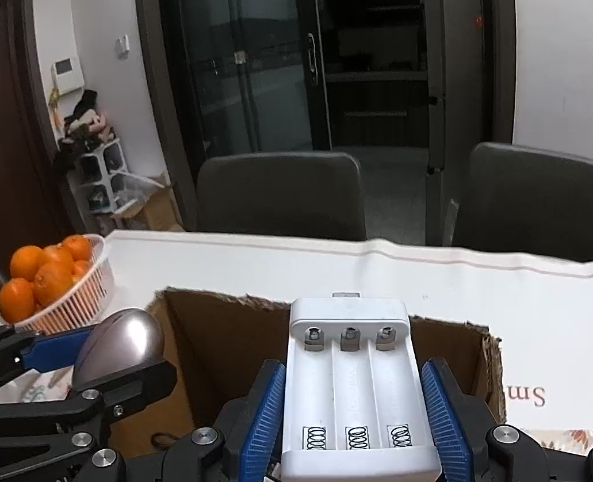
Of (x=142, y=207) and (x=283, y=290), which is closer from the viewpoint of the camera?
(x=283, y=290)

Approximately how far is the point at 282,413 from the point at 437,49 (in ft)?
4.907

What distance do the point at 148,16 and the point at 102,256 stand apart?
1413 millimetres

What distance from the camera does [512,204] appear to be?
22.69 inches

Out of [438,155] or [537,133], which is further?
[438,155]

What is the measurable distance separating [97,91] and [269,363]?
2085mm

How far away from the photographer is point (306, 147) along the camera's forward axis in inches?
60.12

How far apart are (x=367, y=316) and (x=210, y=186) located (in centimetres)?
64.9

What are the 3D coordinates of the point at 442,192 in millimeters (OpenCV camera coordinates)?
(663, -235, 1525)

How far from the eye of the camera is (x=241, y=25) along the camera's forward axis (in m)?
1.318

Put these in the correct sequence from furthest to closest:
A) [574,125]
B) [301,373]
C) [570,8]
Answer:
[574,125] > [570,8] > [301,373]

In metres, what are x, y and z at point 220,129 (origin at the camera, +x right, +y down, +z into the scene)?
(-0.378, -0.541, 1.637)

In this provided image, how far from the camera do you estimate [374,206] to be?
222.5 centimetres

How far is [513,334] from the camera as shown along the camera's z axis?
333 mm

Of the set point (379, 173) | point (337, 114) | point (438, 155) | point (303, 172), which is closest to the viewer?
point (303, 172)

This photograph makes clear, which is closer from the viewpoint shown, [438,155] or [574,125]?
[574,125]

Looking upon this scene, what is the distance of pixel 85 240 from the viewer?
589 mm

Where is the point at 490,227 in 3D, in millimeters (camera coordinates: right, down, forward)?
(367, -32, 606)

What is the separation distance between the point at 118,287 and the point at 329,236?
1.281 feet

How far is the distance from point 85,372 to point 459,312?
38.4 cm

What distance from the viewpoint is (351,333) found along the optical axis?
123 mm

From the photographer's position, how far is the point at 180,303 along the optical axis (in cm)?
25.5

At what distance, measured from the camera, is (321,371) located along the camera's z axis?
11.5 cm
